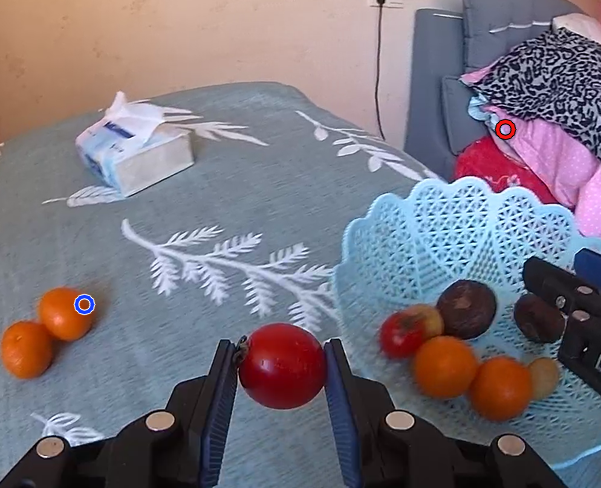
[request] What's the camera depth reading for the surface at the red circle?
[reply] Approximately 1207 mm.
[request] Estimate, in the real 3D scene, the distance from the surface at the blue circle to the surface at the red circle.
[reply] Approximately 1430 mm.
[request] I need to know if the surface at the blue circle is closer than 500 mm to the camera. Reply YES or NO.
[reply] YES.
